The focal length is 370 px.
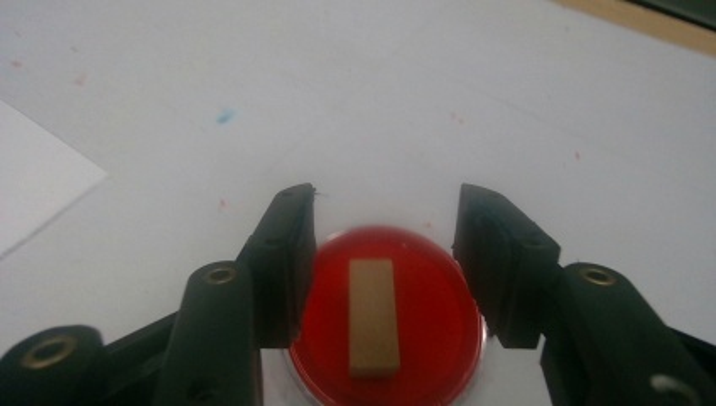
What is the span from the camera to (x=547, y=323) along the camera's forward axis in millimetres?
73

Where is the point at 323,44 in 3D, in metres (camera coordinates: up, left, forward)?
(0.111, 0.023, 0.256)

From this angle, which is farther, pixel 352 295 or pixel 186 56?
pixel 186 56

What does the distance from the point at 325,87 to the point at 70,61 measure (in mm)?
161

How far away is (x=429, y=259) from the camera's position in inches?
6.03

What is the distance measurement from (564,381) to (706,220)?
0.20 metres

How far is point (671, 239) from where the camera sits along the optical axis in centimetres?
18.7

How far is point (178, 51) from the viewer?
241mm

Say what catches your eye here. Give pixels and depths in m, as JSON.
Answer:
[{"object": "small tan rectangular block", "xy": [374, 318], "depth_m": 0.115}]

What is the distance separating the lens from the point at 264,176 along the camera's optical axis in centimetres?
19.1

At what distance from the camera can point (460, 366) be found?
0.13 m

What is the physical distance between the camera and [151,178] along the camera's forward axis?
0.18 m

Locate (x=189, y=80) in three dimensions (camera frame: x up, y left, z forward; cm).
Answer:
(7.7, 10.4, 22.7)

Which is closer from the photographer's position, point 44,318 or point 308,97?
point 44,318

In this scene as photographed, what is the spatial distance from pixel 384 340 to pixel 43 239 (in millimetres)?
160

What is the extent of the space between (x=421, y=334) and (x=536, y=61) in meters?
0.22

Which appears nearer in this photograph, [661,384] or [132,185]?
[661,384]

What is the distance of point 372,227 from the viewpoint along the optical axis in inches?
6.33
